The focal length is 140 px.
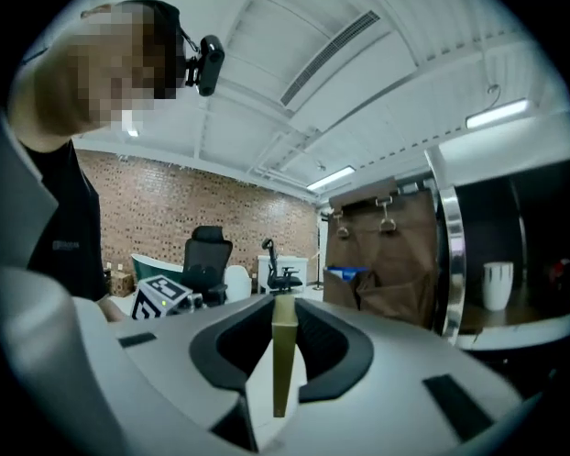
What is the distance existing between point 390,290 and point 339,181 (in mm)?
3681

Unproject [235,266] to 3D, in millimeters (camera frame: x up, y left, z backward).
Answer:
(-742, 941, -2538)

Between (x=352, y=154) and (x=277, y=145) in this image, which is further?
(x=352, y=154)

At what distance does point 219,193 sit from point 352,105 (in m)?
2.791

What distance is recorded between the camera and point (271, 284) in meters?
2.273

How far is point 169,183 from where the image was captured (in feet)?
7.294

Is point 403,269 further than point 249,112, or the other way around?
point 249,112

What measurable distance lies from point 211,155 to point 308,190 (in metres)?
2.718

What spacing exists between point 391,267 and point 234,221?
296.1 centimetres

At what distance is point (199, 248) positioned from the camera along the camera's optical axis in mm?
1294

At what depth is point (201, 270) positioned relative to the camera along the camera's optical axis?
1214 millimetres

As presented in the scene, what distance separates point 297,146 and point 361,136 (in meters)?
1.217

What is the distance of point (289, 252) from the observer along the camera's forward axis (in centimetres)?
351.2

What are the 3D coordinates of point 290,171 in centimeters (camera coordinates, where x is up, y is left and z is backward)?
(138.0, -14.3, -321.0)

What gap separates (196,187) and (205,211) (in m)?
0.545

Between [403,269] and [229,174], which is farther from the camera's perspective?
[229,174]

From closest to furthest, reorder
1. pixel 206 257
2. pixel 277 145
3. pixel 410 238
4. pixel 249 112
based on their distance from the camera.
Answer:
1. pixel 410 238
2. pixel 206 257
3. pixel 249 112
4. pixel 277 145

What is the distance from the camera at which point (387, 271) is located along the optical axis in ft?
0.728

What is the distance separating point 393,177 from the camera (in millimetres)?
208

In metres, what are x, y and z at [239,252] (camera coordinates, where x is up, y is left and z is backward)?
(-0.528, 0.963, -2.848)

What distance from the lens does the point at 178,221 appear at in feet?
7.434

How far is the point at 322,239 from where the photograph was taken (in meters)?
3.721

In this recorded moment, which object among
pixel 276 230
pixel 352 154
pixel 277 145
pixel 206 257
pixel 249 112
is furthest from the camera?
pixel 276 230
